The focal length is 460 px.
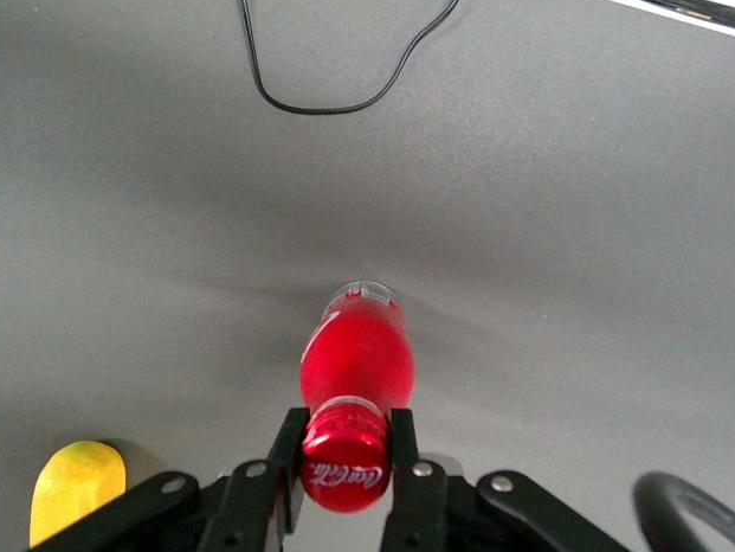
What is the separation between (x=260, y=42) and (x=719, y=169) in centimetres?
30.2

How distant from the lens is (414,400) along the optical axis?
31.0 cm

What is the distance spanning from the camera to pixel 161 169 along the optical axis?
288 millimetres

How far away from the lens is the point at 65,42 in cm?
27.8

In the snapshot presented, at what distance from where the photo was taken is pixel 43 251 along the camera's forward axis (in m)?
0.294

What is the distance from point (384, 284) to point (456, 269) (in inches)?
1.90

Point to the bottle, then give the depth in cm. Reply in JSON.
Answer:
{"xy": [356, 366], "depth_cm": 17.1}

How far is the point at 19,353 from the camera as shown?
303 millimetres

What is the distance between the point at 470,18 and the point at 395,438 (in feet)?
0.847

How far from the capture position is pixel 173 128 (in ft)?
0.934

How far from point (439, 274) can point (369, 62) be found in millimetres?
139

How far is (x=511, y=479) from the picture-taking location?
10.1 cm

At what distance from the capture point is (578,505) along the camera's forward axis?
322 mm

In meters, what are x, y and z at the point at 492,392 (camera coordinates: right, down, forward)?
(0.086, 0.080, 0.310)

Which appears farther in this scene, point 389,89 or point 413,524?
point 389,89

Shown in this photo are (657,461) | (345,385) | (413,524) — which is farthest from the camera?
(657,461)

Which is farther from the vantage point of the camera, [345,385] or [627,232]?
[627,232]

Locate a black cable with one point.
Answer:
(331, 111)

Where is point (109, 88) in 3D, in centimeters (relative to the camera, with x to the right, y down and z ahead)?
(-15.9, -11.6, 28.1)
